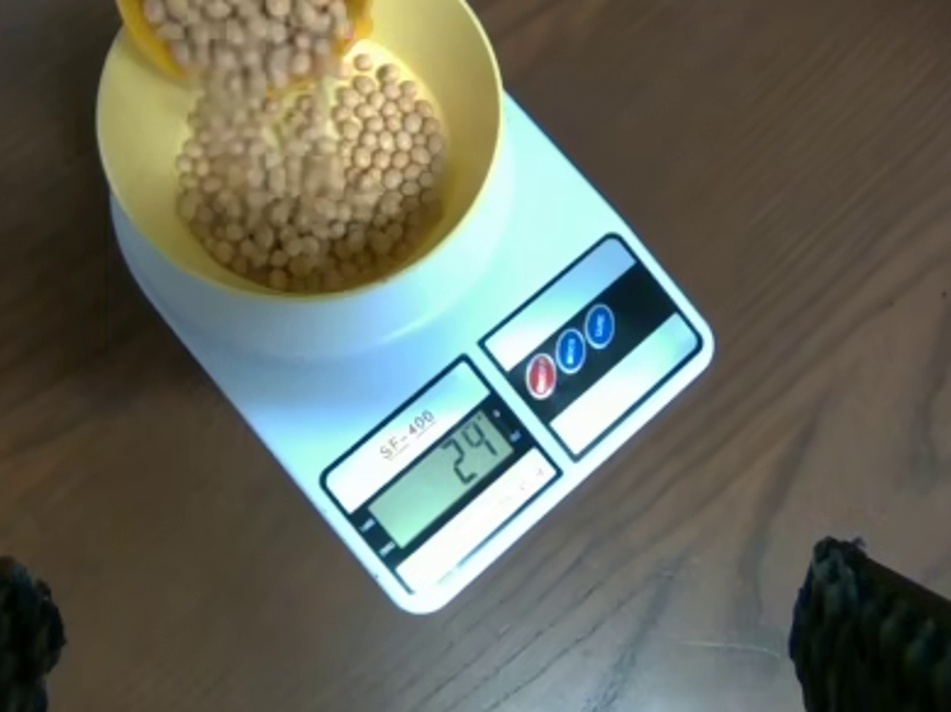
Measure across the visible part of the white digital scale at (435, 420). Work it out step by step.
Actual size ≈ 15.2 cm
Edge pixels: (251, 426), (570, 165)
Size in the image = √((570 − 251)² + (426 − 165)²) = 412 px
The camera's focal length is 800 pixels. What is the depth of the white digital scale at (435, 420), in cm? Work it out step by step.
Depth = focal length × actual size / size in the image = 800 × 15.2 / 412 = 29.5 cm
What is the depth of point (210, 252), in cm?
25.0
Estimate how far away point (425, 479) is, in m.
0.275
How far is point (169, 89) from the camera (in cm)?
25.4
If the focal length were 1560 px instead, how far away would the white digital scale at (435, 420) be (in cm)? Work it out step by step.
Depth = focal length × actual size / size in the image = 1560 × 15.2 / 412 = 57.6 cm
